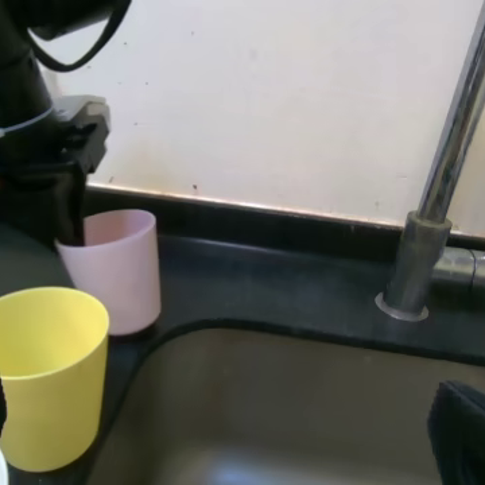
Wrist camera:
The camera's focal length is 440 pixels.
Question: Is the fingertip distance to the yellow cup seen at x=33, y=336 shorter than 4 in? Write 1 for yes and 0 for no.
Answer: 0

Question: Is the fingertip distance to the pink cup seen at x=111, y=264 shorter than 5 in? Write 1 for yes and 0 for no.
Answer: 0

Question: Is the fingertip distance to the faucet shorter than 7.2 in? Write 1 for yes and 0 for no.
Answer: 0

